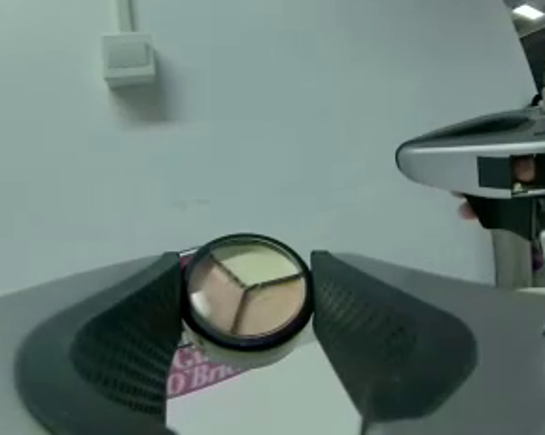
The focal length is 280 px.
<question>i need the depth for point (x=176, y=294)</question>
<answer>10.4 centimeters</answer>
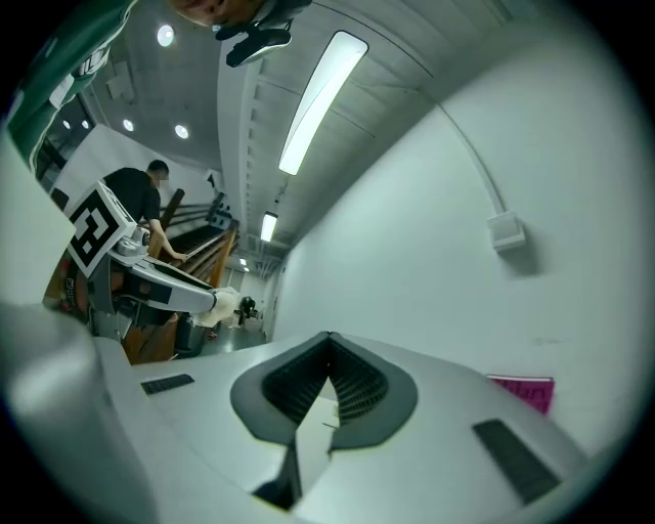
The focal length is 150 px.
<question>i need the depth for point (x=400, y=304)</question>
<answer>50.4 centimeters</answer>
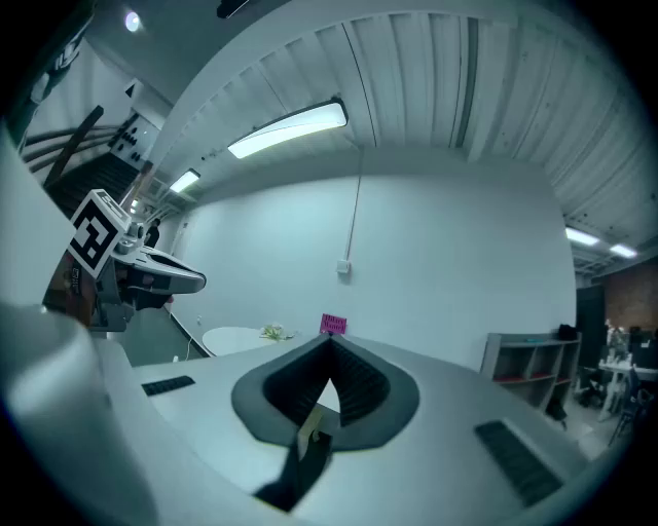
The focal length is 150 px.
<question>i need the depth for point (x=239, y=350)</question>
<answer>63.6 centimeters</answer>
